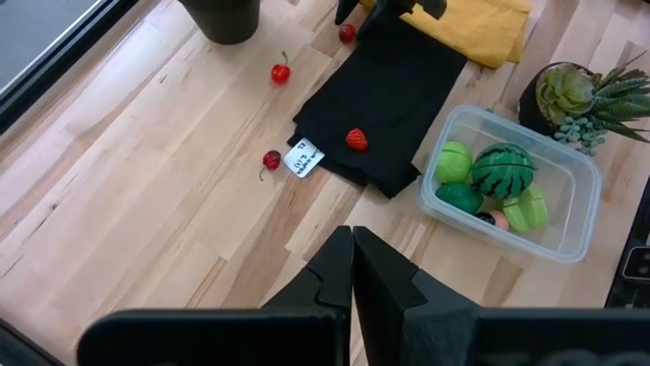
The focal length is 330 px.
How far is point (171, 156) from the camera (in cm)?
40.3
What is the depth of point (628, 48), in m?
0.499
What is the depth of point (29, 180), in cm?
38.2
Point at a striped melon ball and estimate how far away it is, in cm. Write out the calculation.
Pixel: (504, 168)
Endpoints: (491, 196), (516, 145)
Span in pixels = √((516 - 491)² + (196 - 145)²) = 57 px
Physical span ≈ 6.0 cm
Distance = focal length · physical span / span in pixels = 330 · 6.0 / 57 = 34.7 cm
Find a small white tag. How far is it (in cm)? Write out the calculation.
Pixel: (303, 157)
Endpoints: (291, 169), (314, 146)
Span in pixels = √((314 - 291)² + (169 - 146)²) = 33 px
Physical span ≈ 4.1 cm
Distance = focal length · physical span / span in pixels = 330 · 4.1 / 33 = 41.0 cm
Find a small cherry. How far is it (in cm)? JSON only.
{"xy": [280, 71], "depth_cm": 42.5}
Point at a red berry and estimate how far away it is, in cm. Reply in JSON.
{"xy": [346, 31], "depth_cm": 45.3}
